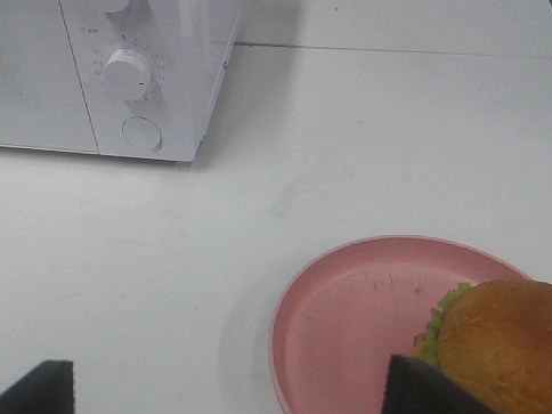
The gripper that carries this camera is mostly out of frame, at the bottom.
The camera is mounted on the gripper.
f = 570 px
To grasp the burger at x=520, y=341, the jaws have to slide right.
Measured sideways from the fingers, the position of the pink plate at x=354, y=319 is 100 mm to the right.
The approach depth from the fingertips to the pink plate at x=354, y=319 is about 277 mm.
